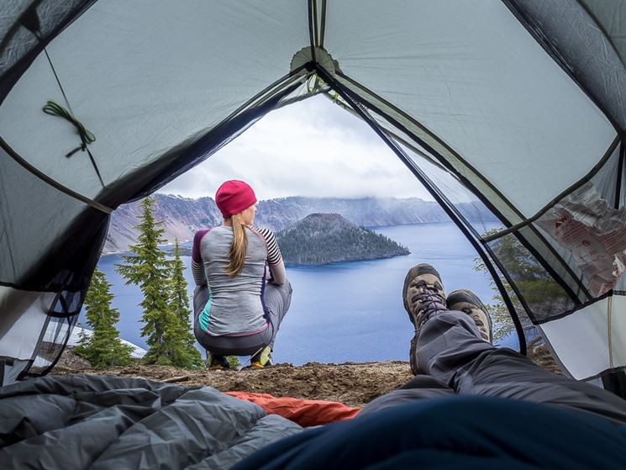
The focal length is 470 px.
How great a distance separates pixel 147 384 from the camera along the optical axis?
1207 millimetres

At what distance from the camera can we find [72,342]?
10.6ft

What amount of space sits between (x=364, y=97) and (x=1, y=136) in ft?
4.58

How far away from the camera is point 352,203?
446 cm

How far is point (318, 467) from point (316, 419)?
3.00 feet

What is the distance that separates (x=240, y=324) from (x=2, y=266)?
1026mm

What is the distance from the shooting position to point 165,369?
8.43ft

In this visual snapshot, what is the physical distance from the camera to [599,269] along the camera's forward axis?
1.41 metres

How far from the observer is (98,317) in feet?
11.4

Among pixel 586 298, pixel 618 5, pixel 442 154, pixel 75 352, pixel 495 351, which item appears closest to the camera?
pixel 618 5

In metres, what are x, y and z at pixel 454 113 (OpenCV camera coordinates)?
(0.52, -0.45, 1.75)

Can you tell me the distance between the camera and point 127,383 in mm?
1197

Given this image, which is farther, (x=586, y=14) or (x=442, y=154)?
(x=442, y=154)

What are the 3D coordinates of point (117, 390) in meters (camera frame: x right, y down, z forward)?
(-0.46, 0.36, 1.10)

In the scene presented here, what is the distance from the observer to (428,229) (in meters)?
3.49

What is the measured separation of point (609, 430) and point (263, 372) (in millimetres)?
1829

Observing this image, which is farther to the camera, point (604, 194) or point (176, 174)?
point (176, 174)

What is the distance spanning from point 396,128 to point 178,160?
99cm

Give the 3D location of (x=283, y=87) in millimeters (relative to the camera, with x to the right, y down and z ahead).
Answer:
(-136, -680, 2184)

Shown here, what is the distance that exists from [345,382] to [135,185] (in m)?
1.25

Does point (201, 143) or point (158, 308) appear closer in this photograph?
point (201, 143)

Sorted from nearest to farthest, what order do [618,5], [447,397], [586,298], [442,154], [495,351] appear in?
1. [447,397]
2. [618,5]
3. [495,351]
4. [586,298]
5. [442,154]

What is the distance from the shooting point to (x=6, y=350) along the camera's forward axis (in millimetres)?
1694
